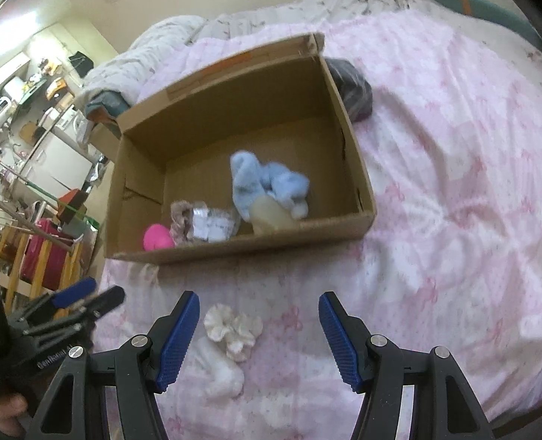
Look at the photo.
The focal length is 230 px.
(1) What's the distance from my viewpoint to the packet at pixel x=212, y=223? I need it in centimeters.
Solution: around 28.2 cm
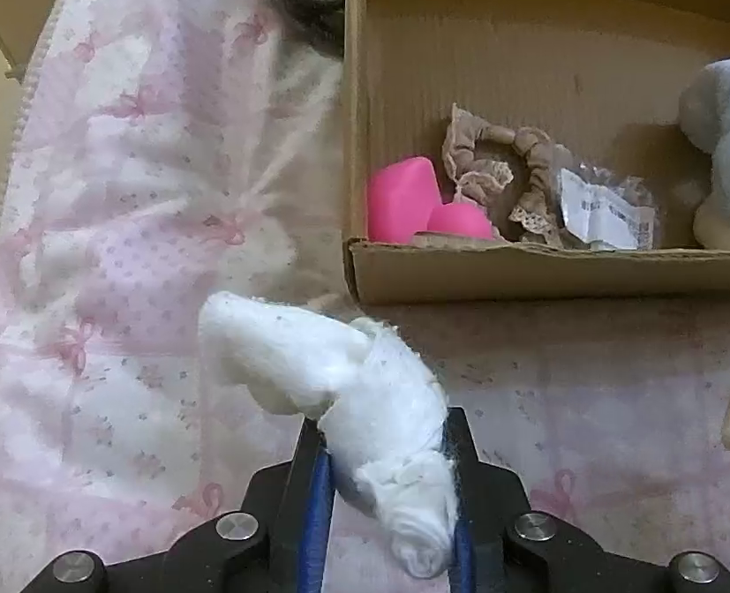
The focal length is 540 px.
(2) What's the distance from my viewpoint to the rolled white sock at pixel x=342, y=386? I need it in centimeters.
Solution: around 10.0 cm
